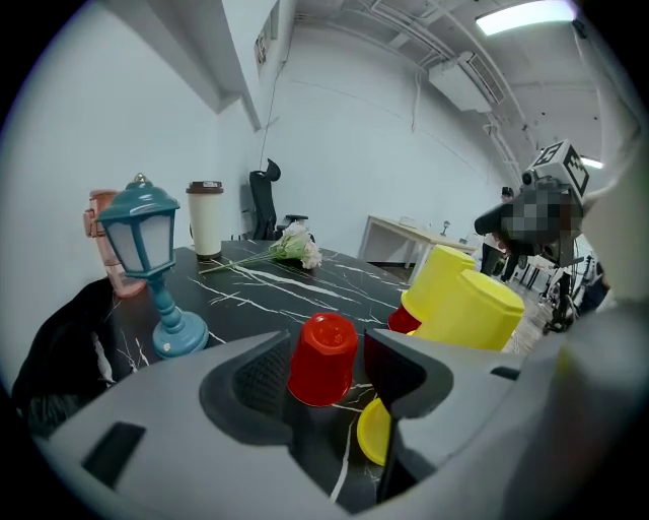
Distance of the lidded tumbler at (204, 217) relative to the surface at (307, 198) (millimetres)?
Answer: about 1424 mm
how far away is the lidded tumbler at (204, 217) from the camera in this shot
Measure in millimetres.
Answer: about 291 mm
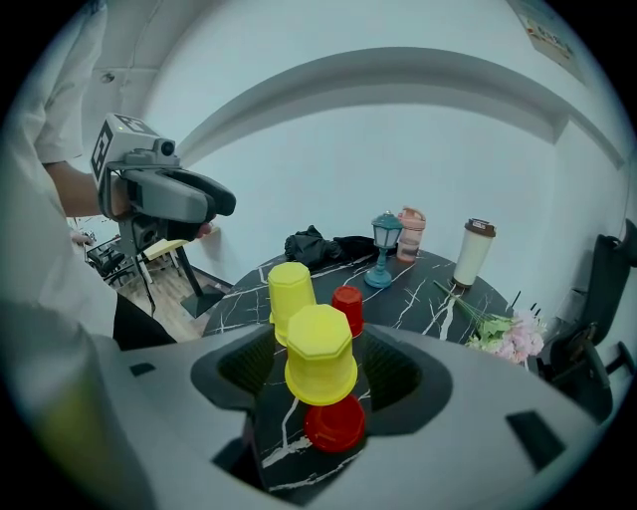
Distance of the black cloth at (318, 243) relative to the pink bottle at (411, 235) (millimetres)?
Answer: about 312 mm
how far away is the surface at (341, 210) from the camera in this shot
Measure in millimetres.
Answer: about 697 mm
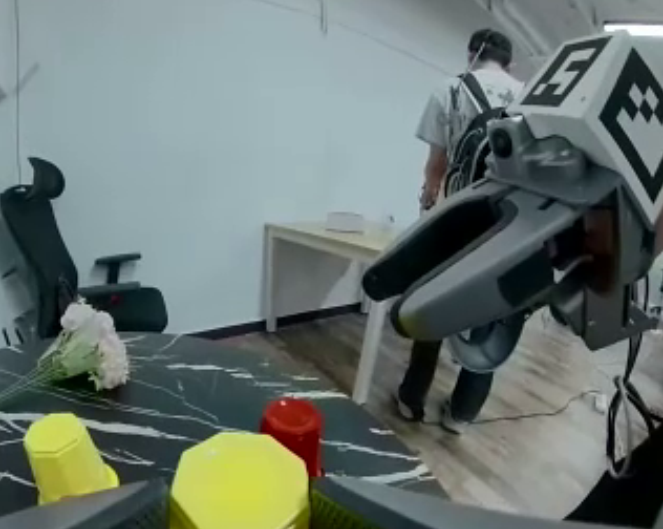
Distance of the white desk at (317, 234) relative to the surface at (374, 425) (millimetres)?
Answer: about 1366 mm
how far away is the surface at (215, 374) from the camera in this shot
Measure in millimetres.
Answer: about 394 mm
